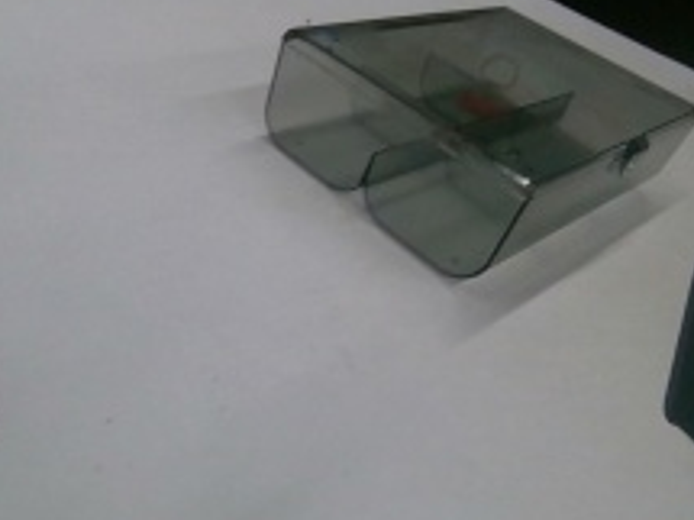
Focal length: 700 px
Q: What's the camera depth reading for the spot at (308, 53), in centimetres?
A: 29
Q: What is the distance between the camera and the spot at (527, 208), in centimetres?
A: 25
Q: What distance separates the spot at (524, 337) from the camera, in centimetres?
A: 27
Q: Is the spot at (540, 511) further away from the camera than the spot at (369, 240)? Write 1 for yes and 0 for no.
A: 0
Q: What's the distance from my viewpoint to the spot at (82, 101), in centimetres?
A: 29
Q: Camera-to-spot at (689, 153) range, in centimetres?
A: 47
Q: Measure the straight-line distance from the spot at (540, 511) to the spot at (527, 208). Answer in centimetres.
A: 10
